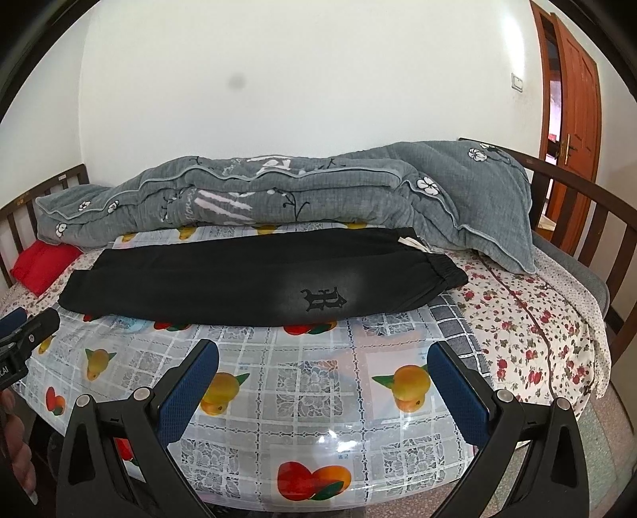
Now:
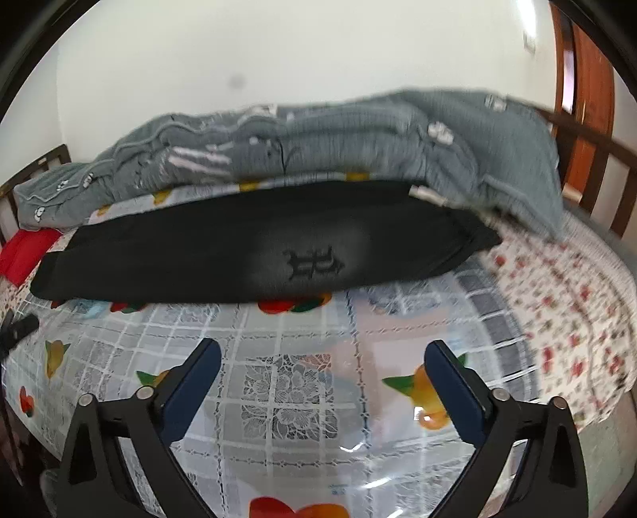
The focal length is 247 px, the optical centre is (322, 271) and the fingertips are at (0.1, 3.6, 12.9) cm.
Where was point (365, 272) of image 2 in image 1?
[361, 306]
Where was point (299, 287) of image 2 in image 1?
[314, 316]
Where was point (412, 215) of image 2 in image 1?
[398, 262]
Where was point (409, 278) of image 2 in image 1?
[392, 311]
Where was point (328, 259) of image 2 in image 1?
[334, 297]
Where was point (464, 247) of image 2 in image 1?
[436, 287]
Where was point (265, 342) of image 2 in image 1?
[291, 353]
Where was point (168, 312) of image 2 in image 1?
[211, 332]
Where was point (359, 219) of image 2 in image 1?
[358, 265]
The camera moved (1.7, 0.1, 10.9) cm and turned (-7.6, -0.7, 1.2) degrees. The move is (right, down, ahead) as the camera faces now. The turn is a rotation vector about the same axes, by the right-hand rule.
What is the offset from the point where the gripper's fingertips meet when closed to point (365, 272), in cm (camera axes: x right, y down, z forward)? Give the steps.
In image 1: (361, 306)
Lens distortion: small
With the camera's turn undone = (361, 306) rotated by (7.6, 0.7, -1.2) degrees = (364, 272)
Shift in x = 364 - 365 = -1 px, too small to triangulate
Depth ~ 27.3 cm
Right of the camera = (x - centre x) * depth / focal length = (365 - 322) * 27.3 / 247 = 4.8 cm
Down from the camera = (y - centre y) * depth / focal length = (272 - 271) * 27.3 / 247 = 0.1 cm
From the fingertips = (right, down, depth) - fingertips = (4.8, 0.1, 27.3) - (0.1, 3.6, 12.9) = (4.7, -3.5, 14.4) cm
Between the fingers? no
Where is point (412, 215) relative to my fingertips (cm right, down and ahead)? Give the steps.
In image 1: (398, 262)
Lens distortion: too large to triangulate
Depth ~ 32.6 cm
Right of the camera ~ 12.7 cm
Down from the camera ~ -7.9 cm
From the fingertips = (right, down, depth) - fingertips = (12.7, -7.9, 32.6) - (0.1, 3.6, 12.9) = (12.6, -11.5, 19.7) cm
Between the fingers? no
